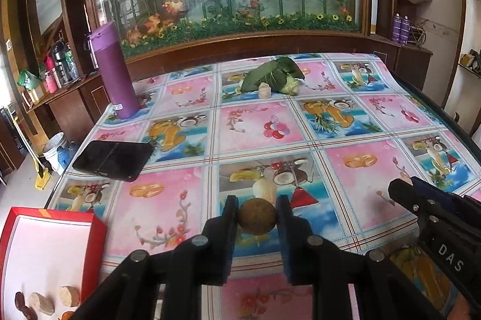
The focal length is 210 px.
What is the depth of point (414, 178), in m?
0.149
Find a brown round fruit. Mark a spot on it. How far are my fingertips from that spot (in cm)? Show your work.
Where the fingertips would meet: at (255, 202), depth ≈ 13.1 cm
Brown round fruit: at (256, 215), depth ≈ 10.5 cm
Forward = object depth − fingertip depth = 10.5 − 13.1 = -2.6 cm
Right of the fingertips ≈ 0.0 cm
Down from the fingertips ≈ 0.1 cm
Straight-line distance = √(forward² + right² + down²) = √((-2.6)² + 0.0² + 0.1²) = 2.6 cm
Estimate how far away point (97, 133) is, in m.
0.351
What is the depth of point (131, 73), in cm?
109.7
